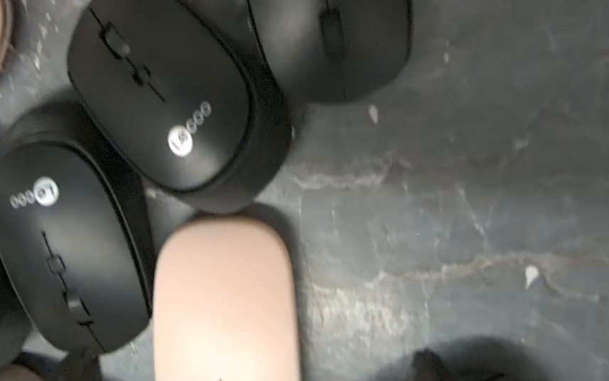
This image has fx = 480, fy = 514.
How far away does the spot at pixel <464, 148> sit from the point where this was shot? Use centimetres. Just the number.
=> 18.9
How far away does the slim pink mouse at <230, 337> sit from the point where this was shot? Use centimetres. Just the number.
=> 18.9
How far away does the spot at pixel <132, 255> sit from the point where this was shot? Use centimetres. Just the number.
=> 19.0
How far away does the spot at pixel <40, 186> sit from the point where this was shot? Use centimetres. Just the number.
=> 17.7
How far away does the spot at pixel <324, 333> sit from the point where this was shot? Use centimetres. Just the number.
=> 20.9
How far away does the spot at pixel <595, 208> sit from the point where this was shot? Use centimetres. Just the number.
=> 19.0
